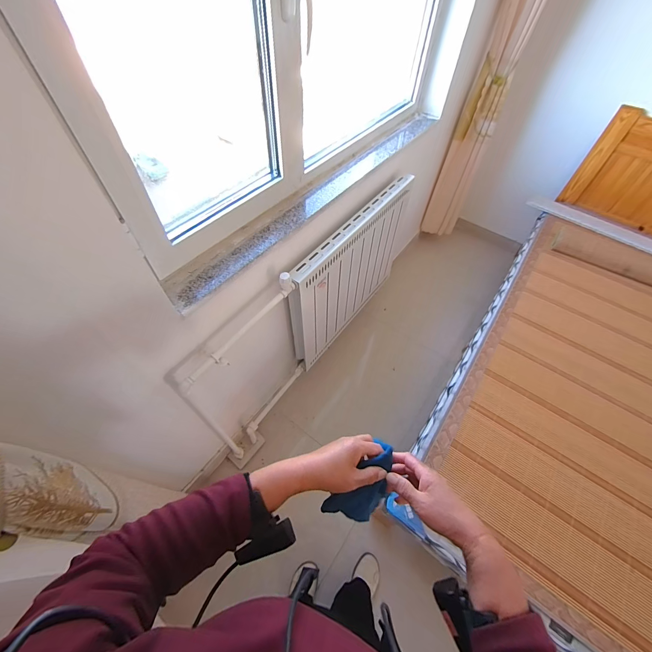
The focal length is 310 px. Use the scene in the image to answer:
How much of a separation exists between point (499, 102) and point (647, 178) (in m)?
0.830

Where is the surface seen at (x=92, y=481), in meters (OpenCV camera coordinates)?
(-0.463, 0.309, 0.606)

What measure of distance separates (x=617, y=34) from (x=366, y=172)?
56.89 inches

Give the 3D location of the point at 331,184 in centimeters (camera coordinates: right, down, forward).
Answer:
(1.9, -49.8, 107.3)

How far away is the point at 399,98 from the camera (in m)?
1.349

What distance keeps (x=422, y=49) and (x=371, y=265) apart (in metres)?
0.882

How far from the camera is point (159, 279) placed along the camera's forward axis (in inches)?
29.81

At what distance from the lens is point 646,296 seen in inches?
56.28

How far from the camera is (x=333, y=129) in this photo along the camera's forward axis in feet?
4.601

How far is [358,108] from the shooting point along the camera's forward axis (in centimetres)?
136.6

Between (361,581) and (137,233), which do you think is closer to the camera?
(137,233)

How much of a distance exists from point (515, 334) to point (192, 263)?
1344 millimetres

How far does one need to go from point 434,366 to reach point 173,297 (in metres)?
1.328

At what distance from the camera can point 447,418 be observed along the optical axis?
41.41 inches

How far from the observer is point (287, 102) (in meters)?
0.787

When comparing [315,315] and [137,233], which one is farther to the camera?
[315,315]

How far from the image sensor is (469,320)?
2.197 meters

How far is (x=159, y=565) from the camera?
31.6 cm

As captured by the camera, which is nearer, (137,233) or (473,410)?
(137,233)

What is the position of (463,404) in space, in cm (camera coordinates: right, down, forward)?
(49.2, 27.8, 108.8)

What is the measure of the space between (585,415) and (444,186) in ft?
4.654

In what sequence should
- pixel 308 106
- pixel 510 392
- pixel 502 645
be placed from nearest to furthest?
1. pixel 502 645
2. pixel 510 392
3. pixel 308 106

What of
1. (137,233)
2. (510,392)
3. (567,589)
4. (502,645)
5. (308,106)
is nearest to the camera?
(502,645)
